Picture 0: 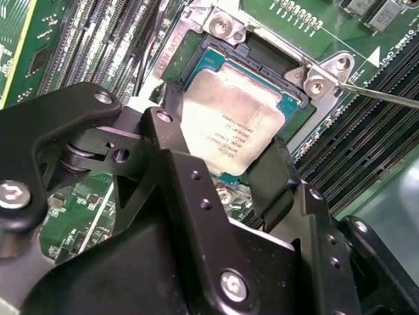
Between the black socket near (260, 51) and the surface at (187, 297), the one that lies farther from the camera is the black socket near (260, 51).
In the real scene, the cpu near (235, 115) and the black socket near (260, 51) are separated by three centimetres, point to point.
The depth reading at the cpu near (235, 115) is fourteen centimetres.
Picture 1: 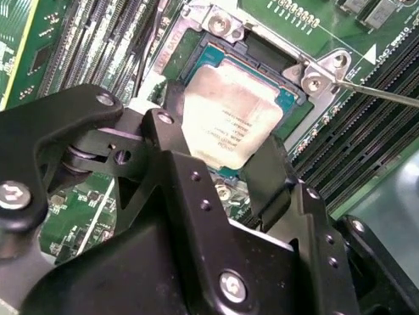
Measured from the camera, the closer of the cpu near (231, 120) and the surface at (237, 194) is the cpu near (231, 120).
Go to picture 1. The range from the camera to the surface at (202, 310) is six centimetres.
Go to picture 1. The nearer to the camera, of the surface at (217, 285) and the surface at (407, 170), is the surface at (217, 285).
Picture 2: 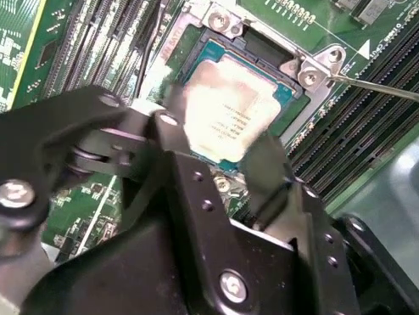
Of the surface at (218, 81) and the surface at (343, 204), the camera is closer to the surface at (218, 81).
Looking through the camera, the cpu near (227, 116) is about sixteen centimetres away.
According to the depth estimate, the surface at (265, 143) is fifteen centimetres from the camera.
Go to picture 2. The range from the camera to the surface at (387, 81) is fifteen centimetres.
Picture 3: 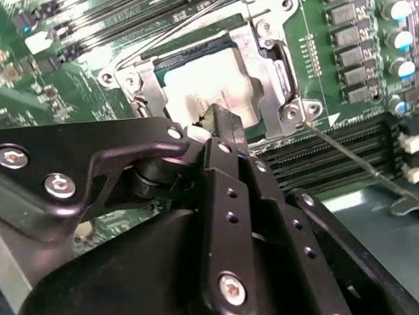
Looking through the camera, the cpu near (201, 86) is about seventeen centimetres away.
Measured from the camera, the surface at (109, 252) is seven centimetres away.
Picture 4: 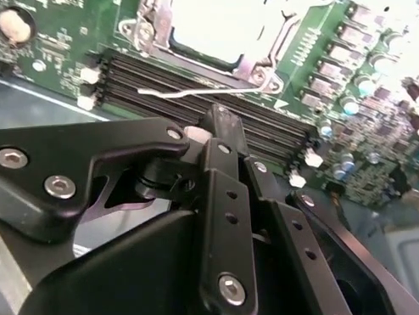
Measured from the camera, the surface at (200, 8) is seventeen centimetres away.
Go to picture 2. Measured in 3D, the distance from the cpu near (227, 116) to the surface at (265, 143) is two centimetres.
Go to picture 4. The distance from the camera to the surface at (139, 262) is seven centimetres.
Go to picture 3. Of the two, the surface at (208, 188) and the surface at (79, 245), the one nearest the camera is the surface at (208, 188).
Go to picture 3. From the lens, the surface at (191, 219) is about nine centimetres away.
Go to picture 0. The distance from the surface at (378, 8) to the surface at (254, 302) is eleven centimetres.
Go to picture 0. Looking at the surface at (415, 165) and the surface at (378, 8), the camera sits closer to the surface at (378, 8).
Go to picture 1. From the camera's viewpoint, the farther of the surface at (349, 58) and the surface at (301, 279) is the surface at (349, 58).
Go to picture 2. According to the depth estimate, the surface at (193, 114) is sixteen centimetres from the camera.
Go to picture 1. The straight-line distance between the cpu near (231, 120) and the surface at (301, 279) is eight centimetres.
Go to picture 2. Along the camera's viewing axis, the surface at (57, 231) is twenty-one centimetres out.
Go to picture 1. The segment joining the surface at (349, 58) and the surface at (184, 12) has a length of seven centimetres.
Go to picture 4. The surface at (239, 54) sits nineteen centimetres from the camera.
